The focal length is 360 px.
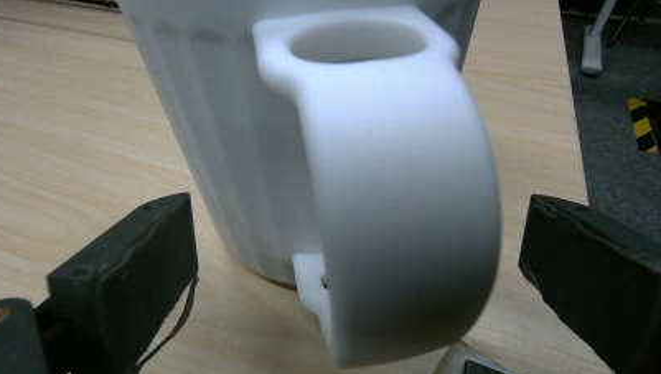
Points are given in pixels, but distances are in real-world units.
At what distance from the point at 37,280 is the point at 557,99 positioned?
0.261 meters

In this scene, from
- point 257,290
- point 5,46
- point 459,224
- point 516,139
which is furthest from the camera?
point 5,46

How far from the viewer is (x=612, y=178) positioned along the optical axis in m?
1.095

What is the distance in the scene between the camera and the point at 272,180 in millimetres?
83

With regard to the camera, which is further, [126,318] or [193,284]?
[193,284]

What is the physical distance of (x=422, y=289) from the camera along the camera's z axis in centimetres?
4.1

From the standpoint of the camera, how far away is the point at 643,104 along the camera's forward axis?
1.372 metres

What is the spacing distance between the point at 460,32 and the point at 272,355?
99mm

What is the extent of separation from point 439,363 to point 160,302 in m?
0.078

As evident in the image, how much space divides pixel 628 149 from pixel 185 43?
1.524 metres

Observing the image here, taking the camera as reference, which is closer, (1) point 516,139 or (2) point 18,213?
(2) point 18,213

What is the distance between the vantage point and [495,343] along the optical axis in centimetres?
10.9

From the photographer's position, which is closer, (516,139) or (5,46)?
(516,139)

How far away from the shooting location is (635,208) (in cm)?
101.1

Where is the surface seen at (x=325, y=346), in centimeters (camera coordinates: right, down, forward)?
(-0.2, 4.8, 10.8)

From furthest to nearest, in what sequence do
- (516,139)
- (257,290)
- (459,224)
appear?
(516,139)
(257,290)
(459,224)

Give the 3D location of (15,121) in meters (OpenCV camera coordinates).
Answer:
(-0.181, -0.038, 0.202)

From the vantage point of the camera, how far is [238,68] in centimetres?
6.3

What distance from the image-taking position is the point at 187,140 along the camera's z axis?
8.6cm

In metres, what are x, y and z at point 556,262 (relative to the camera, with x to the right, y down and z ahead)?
(0.048, 0.016, 0.077)

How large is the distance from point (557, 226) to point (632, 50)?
7.483 ft

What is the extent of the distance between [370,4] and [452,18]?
1.9cm

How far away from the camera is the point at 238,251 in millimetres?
116
